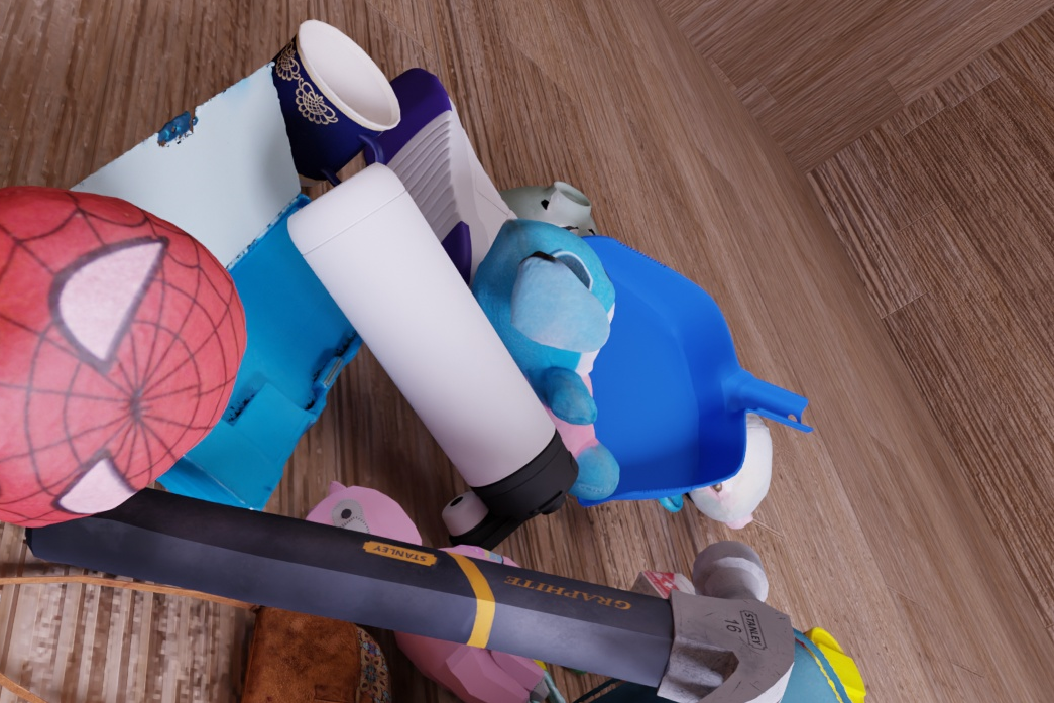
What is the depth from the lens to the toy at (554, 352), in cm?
65.6
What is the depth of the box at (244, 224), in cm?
50.6
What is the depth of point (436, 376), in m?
0.511
